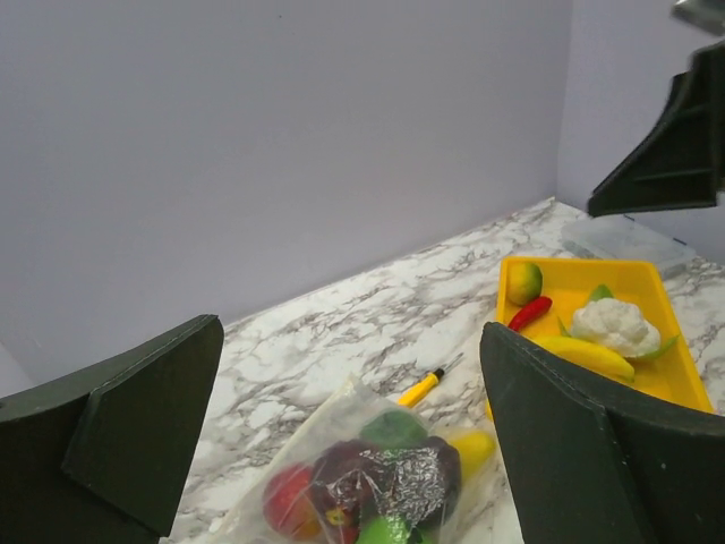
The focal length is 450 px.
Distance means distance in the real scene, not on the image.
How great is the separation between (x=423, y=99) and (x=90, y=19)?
546 mm

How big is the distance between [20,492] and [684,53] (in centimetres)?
102.4

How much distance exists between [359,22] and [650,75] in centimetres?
56.7

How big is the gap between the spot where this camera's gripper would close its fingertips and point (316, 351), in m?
0.63

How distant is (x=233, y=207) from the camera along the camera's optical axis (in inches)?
30.57

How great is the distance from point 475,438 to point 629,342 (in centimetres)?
28.2

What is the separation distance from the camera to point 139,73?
624 millimetres

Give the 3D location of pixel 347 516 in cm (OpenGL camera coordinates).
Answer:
(-1.7, -21.8, -40.2)

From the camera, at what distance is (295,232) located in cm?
85.3

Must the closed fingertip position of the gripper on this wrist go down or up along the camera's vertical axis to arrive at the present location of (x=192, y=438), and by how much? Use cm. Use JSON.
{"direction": "down", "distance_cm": 2.7}

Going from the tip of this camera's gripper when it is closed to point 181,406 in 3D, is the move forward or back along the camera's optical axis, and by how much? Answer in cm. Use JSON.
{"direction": "back", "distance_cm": 3.1}

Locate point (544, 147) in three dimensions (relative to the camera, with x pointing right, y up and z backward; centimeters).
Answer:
(42.9, 31.1, -105.9)

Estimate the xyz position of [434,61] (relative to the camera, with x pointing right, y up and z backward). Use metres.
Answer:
(0.129, 0.403, -0.825)

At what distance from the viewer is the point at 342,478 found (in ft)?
1.38

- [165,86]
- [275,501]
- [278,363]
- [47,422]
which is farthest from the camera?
[278,363]

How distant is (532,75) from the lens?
945 millimetres

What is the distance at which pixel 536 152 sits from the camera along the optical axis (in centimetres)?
105.2

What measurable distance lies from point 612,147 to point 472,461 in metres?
0.81

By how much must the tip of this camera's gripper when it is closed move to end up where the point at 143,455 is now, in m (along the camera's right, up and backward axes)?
(-0.044, -0.021, 0.050)

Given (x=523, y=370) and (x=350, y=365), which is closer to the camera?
(x=523, y=370)

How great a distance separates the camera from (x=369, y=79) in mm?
784

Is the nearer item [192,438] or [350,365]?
[192,438]

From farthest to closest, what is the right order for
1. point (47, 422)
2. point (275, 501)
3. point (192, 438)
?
point (275, 501) → point (192, 438) → point (47, 422)

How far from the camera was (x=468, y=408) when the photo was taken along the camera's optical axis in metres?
0.62

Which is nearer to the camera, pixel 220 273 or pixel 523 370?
pixel 523 370

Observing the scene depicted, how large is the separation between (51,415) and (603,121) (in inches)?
43.63

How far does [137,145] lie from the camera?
2.175 ft
